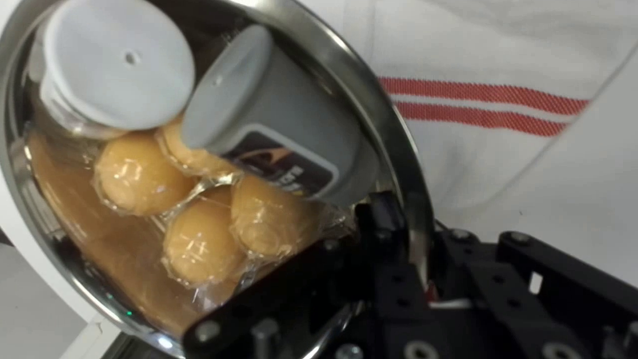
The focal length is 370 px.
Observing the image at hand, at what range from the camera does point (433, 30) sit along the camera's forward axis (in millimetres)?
188

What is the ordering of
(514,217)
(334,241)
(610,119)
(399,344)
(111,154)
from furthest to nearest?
(514,217) → (610,119) → (111,154) → (334,241) → (399,344)

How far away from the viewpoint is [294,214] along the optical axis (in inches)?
6.93

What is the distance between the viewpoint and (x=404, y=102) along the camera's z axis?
0.21 metres

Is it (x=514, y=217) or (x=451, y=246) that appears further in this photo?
(x=514, y=217)

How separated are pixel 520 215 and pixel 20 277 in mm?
880

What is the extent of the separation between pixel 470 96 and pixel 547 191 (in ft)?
0.30

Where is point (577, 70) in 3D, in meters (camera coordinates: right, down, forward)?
(0.129, -0.054, 0.183)

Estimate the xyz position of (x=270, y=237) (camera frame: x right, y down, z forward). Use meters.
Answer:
(-0.023, 0.027, 0.175)

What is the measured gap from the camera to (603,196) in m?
0.23

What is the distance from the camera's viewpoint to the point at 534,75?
0.19m

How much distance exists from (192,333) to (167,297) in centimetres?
15.6

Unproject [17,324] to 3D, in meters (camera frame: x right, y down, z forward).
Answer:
(-0.551, 0.265, 0.673)

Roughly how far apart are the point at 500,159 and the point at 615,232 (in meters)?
0.10

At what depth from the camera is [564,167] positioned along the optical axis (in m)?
0.23

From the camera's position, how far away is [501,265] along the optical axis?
0.10 m

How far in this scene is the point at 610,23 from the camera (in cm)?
16.8

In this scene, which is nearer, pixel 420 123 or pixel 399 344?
pixel 399 344

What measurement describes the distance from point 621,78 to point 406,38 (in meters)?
0.11

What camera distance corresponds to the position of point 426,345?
73mm

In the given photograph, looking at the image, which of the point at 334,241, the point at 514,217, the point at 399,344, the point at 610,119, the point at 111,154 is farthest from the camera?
the point at 514,217

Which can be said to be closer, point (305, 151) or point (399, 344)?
point (399, 344)

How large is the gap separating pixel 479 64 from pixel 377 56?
0.05 m
